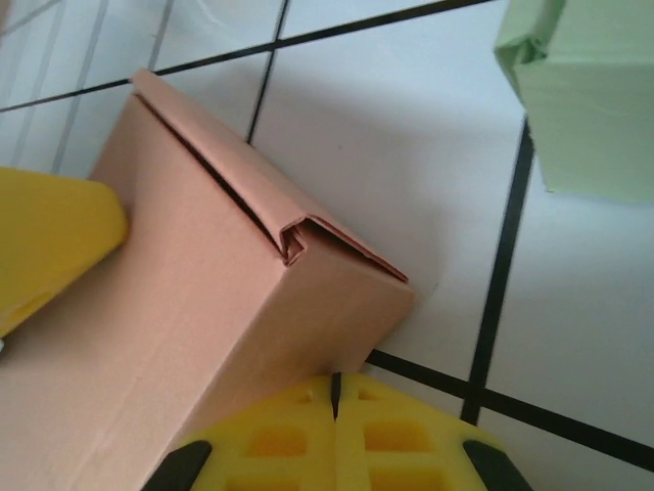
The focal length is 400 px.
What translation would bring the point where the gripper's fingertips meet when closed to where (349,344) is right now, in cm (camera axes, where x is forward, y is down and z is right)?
(0.1, -1.2, 0.3)

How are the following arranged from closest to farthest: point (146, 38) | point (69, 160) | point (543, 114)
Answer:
point (543, 114) → point (146, 38) → point (69, 160)

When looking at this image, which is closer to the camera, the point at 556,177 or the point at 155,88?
the point at 556,177

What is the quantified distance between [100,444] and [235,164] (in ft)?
0.24

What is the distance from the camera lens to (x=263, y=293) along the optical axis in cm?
7.1

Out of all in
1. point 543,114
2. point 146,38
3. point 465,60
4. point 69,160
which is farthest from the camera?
point 69,160

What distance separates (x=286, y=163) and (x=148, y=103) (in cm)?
4.6

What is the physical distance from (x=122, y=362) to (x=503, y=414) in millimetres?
87

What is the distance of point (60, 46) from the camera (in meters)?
0.33

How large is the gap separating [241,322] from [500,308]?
5.7 centimetres

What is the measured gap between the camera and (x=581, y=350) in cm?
7.9

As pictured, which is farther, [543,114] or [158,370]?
[158,370]

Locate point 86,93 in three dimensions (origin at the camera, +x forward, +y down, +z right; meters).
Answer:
(0.271, -0.106, -0.163)

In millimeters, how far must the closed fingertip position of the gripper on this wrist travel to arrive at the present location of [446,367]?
27

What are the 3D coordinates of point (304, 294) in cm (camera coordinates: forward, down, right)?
(7.4, 0.8, -0.4)

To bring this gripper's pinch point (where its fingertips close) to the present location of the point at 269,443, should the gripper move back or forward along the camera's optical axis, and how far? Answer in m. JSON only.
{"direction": "back", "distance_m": 0.022}

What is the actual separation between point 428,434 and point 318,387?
0.03 m

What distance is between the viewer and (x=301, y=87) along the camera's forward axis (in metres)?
0.14

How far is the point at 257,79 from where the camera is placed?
16.0 centimetres

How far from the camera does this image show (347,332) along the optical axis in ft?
0.30

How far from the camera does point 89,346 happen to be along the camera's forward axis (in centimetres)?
10.6

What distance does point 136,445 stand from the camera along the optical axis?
0.09 metres

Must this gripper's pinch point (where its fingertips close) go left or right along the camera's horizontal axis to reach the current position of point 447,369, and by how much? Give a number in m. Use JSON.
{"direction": "right", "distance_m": 0.026}

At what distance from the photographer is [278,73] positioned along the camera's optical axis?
15.3 centimetres

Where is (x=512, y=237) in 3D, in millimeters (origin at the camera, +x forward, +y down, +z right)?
(91, -3, 42)

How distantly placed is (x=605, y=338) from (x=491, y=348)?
0.071ft
